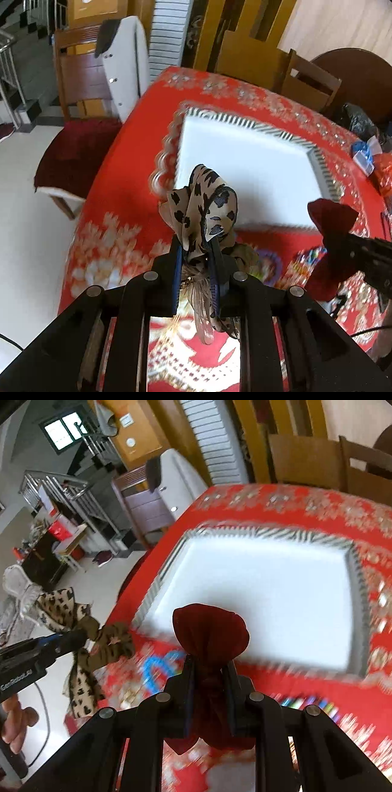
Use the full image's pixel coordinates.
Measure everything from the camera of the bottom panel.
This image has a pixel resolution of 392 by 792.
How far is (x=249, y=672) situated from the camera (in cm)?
20.4

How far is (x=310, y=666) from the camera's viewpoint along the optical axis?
17.8 centimetres

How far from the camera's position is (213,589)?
0.971ft

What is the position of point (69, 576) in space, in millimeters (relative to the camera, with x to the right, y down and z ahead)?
(-2074, -378, 2533)

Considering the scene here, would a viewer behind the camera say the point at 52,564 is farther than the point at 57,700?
Yes

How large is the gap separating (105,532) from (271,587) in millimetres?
2276

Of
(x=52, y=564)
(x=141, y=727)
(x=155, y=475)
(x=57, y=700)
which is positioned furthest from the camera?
(x=52, y=564)

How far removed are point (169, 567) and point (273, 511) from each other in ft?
0.891

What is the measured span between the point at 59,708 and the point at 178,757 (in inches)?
63.37

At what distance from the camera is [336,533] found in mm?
281

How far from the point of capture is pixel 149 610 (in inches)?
11.62

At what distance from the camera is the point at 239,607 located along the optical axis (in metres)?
0.260

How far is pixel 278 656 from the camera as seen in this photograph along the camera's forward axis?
20.1cm

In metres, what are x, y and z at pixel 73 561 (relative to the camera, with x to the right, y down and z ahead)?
(-1.750, -0.533, 2.214)

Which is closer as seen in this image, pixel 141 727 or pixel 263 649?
pixel 141 727

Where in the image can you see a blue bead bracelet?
(154, 668)

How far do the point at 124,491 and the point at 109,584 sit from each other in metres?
1.201

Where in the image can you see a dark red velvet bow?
[211,632]

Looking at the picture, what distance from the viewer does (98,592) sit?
72.76 inches
